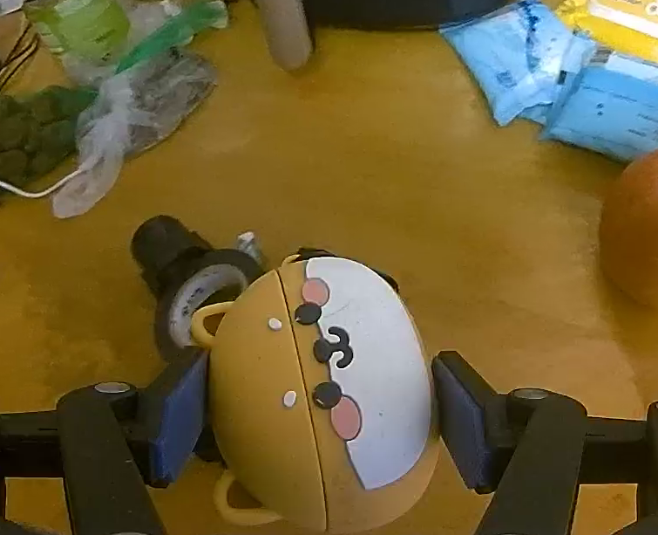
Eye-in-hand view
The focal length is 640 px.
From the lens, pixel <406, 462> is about 0.120 meters away.
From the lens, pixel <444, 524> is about 0.273 meters away.
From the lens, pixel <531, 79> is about 0.382 meters away.
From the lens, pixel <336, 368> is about 0.123 meters away.
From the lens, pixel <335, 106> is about 0.452 meters away.
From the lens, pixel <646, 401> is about 0.277 meters away.
